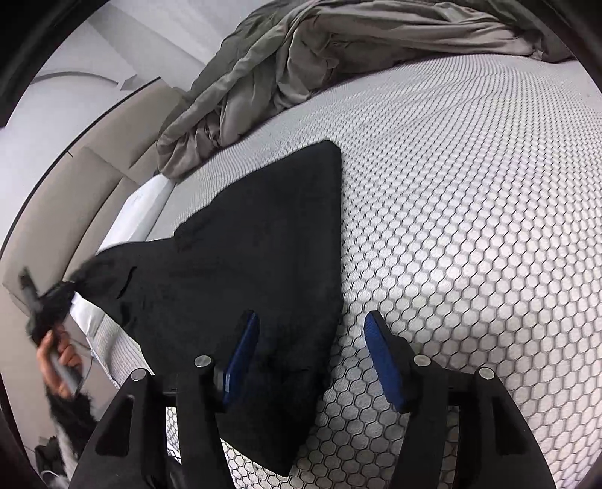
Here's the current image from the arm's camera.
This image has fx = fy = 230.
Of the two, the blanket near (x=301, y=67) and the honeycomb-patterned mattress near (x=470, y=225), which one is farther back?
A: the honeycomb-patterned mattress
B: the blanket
B
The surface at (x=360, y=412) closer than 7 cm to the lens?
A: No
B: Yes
A
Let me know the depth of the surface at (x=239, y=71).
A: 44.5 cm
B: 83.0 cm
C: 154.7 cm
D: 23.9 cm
A
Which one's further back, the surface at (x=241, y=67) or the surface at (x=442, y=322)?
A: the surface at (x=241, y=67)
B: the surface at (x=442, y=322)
A
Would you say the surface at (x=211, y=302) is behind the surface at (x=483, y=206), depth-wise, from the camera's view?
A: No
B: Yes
B
